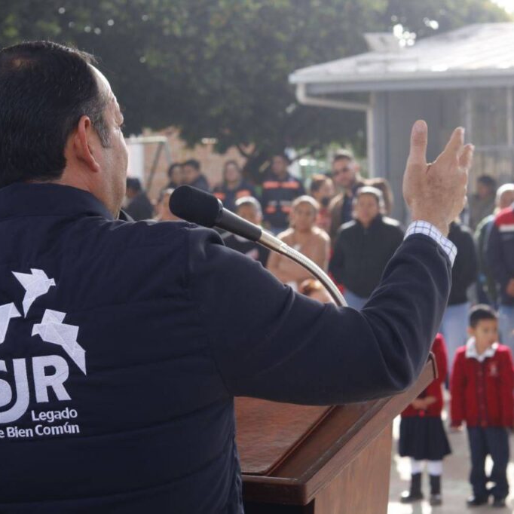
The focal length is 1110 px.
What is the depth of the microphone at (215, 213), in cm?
191.0
